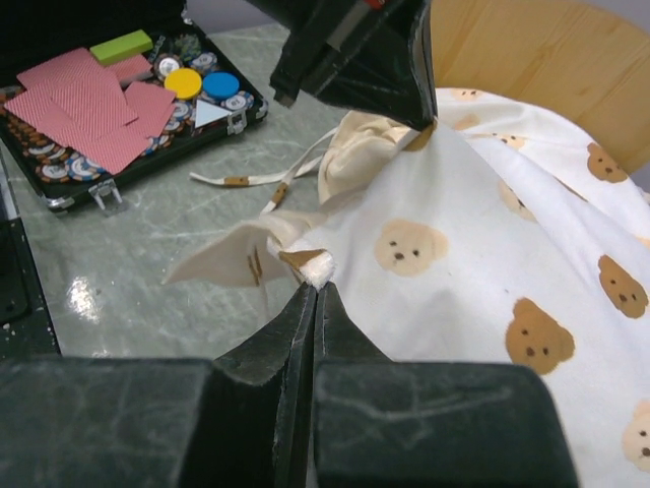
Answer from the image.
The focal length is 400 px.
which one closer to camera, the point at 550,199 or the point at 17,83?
point at 550,199
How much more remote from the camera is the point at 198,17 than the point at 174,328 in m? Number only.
0.218
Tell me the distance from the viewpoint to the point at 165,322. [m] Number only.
0.425
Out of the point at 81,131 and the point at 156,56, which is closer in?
point at 81,131
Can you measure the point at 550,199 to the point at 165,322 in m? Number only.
0.380
